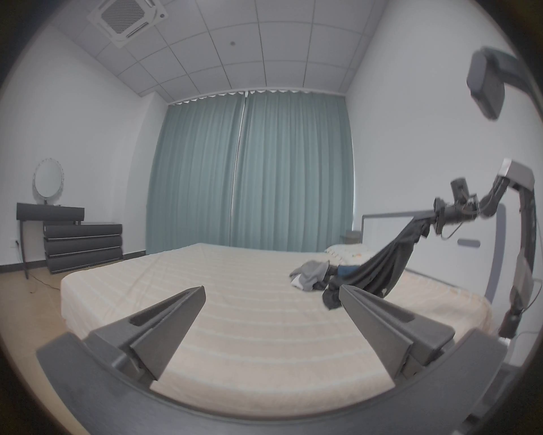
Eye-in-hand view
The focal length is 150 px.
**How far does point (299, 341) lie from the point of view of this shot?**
~33.8 cm.

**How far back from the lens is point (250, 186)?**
~197.5 cm.

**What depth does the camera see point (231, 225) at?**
~197.6 cm.

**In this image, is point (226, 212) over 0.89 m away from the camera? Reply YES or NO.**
YES.

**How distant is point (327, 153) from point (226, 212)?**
~167.2 cm.

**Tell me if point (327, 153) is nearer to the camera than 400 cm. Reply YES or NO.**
YES.

